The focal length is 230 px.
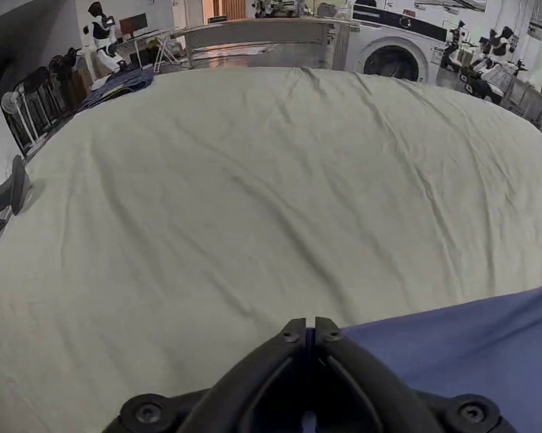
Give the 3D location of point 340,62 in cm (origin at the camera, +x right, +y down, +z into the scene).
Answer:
(36.0, -87.6, 105.6)

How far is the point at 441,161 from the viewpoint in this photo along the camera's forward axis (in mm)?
299

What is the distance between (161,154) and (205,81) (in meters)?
0.39

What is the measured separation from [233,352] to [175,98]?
0.56 m

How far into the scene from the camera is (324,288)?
0.19m

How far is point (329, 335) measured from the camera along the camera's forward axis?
8.6 cm

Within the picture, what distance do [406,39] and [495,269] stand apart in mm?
1314

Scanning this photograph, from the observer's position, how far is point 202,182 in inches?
10.96

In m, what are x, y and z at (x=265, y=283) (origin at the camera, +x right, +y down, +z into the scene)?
(-0.006, 0.059, 0.196)

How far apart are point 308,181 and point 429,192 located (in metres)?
0.17

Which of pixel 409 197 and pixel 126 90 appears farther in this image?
pixel 126 90

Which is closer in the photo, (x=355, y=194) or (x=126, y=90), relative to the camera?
(x=355, y=194)

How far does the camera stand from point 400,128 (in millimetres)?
365

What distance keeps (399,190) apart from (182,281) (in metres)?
0.27

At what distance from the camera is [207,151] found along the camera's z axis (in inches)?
12.67

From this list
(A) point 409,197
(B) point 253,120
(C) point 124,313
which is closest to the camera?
(C) point 124,313

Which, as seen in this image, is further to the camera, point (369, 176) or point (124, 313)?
point (369, 176)

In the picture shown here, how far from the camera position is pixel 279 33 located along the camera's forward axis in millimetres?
840

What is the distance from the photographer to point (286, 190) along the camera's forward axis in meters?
0.27

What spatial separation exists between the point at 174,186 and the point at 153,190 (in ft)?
0.10

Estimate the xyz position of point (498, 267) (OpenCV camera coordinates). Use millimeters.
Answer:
(274, 63, 177)

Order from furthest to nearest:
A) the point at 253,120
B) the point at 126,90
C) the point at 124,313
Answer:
the point at 126,90 > the point at 253,120 > the point at 124,313

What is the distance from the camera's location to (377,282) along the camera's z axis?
0.622 feet
